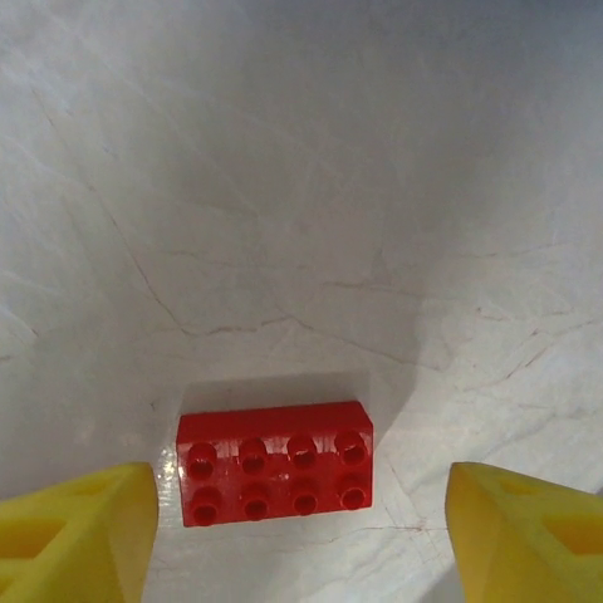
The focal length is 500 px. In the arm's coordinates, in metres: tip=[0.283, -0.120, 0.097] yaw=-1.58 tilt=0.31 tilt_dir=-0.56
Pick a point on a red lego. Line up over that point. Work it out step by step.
Red lego: at (258, 464)
Going straight down, the gripper lands at: (261, 362)
Error right in the picture ~ -0.004 m
Error up in the picture ~ -0.028 m
Picture right, in the arm's axes = (cos(yaw), sin(yaw)) = (cos(-1.58), sin(-1.58)) = (-0.009, -1.000)
Picture up, in the arm's axes = (-sin(yaw), cos(yaw)) = (1.000, -0.009)
Move = error right * picture right + error up * picture up = -0.004 * (-0.009, -1.000) + (-0.028) * (1.000, -0.009) = (-0.028, 0.004) m
Target = tip + move = (0.283, -0.120) + (-0.028, 0.004) = (0.255, -0.116) m
Distance to move = sqrt((-0.028)**2 + 0.004**2) = 0.028 m
Already lined up (within 0.02 m)? 0.028 >= 0.02, so no
